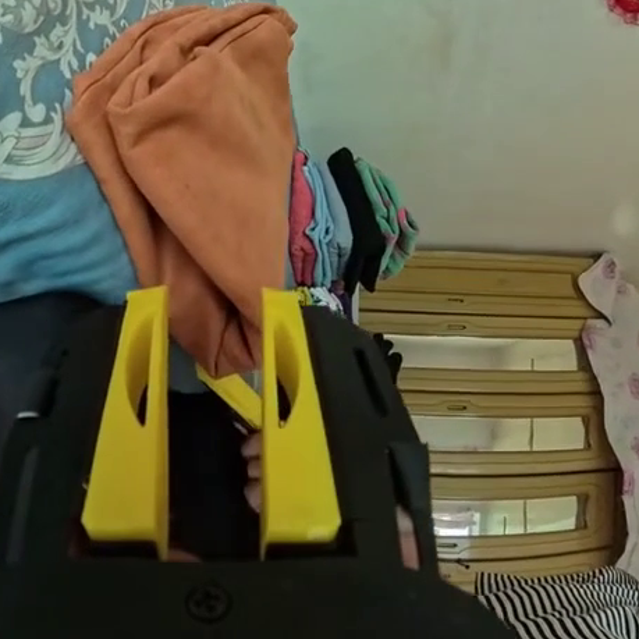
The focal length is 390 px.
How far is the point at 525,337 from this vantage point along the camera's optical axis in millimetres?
2116

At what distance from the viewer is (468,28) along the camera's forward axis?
1.075 m

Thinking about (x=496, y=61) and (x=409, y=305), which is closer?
(x=496, y=61)

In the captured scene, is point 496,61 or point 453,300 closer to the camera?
point 496,61

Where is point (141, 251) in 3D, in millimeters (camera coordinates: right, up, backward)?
(-134, 53, -272)

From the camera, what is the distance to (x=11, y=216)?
0.175 metres

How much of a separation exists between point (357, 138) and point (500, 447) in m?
1.700

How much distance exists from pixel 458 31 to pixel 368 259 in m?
0.862

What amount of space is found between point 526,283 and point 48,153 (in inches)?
98.13

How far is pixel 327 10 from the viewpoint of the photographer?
3.388 ft

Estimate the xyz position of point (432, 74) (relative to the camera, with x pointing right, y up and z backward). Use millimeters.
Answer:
(463, 867, -1266)

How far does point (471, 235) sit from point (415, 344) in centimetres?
71.0

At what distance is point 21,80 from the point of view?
0.149 metres

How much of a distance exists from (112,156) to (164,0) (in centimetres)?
27.6

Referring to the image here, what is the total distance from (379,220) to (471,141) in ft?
2.258

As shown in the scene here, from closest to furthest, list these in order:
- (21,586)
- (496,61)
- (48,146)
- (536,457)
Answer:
(21,586) < (48,146) < (496,61) < (536,457)

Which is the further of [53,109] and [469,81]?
[469,81]

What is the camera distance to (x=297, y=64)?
1.235 meters

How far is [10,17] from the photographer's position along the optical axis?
12.9 centimetres

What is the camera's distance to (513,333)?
212.9 cm

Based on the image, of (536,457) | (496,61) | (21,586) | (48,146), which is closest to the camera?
(21,586)

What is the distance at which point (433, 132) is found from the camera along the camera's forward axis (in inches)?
60.64

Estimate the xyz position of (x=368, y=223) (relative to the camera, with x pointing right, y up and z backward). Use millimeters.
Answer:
(173, 321, -1322)
